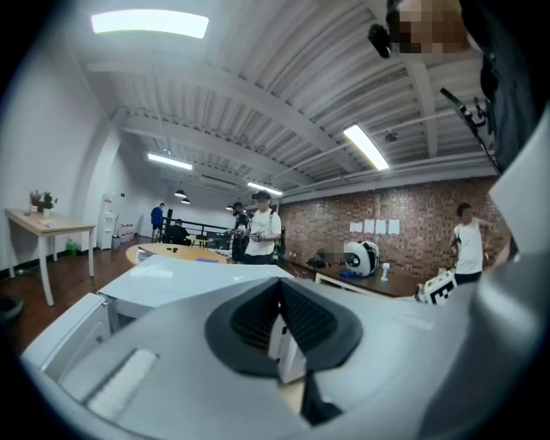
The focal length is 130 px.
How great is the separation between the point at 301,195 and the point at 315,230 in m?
1.433

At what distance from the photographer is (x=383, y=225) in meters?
2.217

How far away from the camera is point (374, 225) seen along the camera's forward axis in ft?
7.839

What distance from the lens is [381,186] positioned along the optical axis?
2339mm

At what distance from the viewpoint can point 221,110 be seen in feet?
5.687

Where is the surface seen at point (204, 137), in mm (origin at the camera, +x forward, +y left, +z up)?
(2293, 1483, 1640)

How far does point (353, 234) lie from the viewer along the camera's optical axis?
9.062 ft

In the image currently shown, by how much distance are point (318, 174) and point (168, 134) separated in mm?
3862

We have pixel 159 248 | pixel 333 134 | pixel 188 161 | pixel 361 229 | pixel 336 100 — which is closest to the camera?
pixel 159 248

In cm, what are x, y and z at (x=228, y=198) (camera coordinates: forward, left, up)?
(475.6, 177.4, 65.0)

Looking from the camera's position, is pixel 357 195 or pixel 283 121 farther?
pixel 357 195

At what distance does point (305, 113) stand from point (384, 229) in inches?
102.51

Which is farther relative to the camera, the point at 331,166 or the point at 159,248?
the point at 331,166

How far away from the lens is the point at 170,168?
146.73 inches

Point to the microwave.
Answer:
[189, 279]

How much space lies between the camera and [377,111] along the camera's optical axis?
1.255 m

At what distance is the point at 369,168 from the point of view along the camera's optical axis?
8.759 feet

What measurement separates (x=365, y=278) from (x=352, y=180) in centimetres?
243.8
